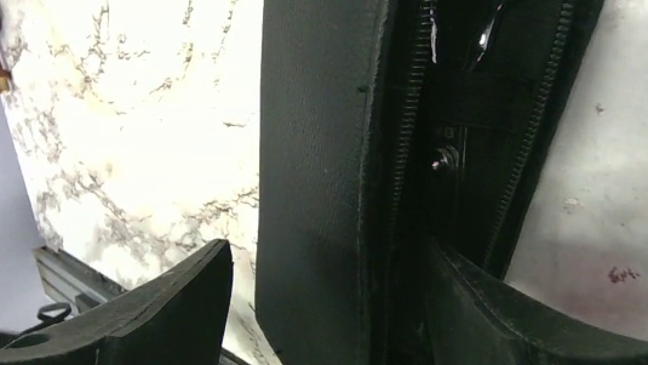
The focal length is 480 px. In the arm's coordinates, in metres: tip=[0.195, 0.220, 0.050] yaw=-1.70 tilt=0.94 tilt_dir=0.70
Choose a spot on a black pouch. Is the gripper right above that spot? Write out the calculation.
Black pouch: at (396, 138)
Spot straight below the gripper: (329, 248)
Error right in the picture ≈ 0.026 m
Error up in the picture ≈ 0.039 m
Picture right, in the arm's axes = (cos(yaw), sin(yaw)) = (cos(-1.70), sin(-1.70)) = (-0.129, -0.992)
Picture up, in the arm's axes = (-sin(yaw), cos(yaw)) = (0.992, -0.129)
Move = error right × picture right + error up × picture up = 0.026 × (-0.129, -0.992) + 0.039 × (0.992, -0.129) = (0.035, -0.031) m
Target = tip + move = (0.195, 0.220) + (0.035, -0.031) = (0.230, 0.189) m
Length of the move = √(0.035² + (-0.031)²) = 0.047 m
Lined up (within 0.02 m)? 0.047 ≥ 0.02, so no
